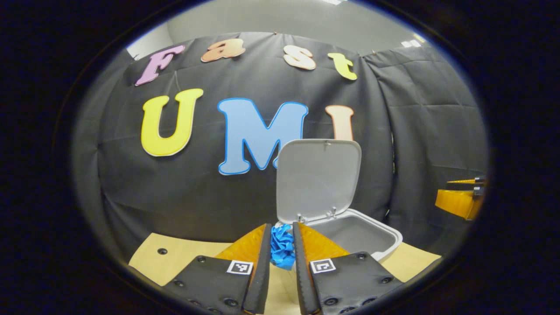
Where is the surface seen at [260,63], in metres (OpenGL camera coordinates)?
(-0.089, 0.528, -0.502)

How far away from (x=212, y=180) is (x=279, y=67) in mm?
646

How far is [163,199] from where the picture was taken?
0.421m

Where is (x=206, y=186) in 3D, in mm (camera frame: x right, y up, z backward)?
(-280, -107, -481)

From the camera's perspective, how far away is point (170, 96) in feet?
1.334

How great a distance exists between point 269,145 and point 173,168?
1.333 ft

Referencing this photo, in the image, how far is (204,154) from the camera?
476 mm

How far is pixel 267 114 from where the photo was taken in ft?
1.733

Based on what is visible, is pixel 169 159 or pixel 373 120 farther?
pixel 373 120

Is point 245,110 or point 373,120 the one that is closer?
point 245,110

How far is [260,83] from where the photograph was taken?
1.681 ft

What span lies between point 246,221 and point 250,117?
47.8 cm

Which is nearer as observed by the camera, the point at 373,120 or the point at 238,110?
the point at 238,110

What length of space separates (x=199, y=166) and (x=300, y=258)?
1.692 feet

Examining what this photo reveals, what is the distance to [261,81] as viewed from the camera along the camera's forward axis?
0.513 metres

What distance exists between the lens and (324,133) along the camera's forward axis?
60.2cm

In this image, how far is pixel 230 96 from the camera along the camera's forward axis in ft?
1.589

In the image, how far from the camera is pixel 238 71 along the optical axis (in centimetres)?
48.1

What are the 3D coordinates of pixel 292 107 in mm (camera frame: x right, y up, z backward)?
(58, 263, -554)

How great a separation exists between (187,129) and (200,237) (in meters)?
0.531

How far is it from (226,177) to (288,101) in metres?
0.438
